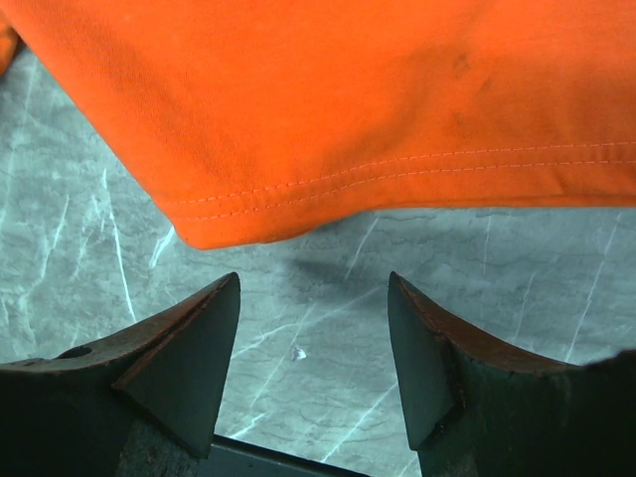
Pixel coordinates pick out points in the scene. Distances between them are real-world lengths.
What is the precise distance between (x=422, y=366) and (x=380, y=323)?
8.1cm

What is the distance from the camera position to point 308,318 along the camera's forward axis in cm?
18.0

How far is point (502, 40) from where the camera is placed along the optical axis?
4.86 inches

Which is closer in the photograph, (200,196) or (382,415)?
(200,196)

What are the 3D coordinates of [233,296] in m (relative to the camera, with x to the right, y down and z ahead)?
(-0.033, 0.021, 0.138)

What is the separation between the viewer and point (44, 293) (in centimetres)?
20.8

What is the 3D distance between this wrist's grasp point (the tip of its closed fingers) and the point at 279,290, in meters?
0.033

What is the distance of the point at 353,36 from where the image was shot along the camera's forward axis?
0.126m

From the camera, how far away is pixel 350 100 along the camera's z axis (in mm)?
130

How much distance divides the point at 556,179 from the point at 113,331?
220 millimetres

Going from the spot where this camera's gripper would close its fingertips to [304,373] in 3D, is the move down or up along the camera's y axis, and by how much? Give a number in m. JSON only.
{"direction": "down", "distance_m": 0.049}

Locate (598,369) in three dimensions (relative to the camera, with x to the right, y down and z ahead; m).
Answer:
(0.027, 0.013, 0.038)

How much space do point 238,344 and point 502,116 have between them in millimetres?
154

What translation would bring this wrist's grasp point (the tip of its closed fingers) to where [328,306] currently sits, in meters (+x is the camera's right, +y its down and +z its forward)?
(0.006, 0.013, 0.027)

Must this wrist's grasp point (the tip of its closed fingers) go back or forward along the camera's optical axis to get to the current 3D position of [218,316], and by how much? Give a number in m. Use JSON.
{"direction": "back", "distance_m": 0.030}

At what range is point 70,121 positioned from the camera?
16.6 cm

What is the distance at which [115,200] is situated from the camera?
6.94 inches

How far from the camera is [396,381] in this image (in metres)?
0.184

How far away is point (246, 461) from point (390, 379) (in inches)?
4.21

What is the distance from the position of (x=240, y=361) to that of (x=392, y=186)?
4.72 inches

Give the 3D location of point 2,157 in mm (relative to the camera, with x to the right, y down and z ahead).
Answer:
(-151, -37, 179)

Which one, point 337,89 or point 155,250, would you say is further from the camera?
point 155,250

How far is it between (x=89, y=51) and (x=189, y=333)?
0.092 meters

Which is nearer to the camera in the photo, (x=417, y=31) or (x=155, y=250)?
(x=417, y=31)

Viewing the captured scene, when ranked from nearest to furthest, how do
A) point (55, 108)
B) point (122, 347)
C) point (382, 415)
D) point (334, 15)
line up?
point (122, 347), point (334, 15), point (55, 108), point (382, 415)

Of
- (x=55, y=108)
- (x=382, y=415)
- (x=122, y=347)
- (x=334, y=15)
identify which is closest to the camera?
(x=122, y=347)

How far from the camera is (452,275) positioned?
0.521ft
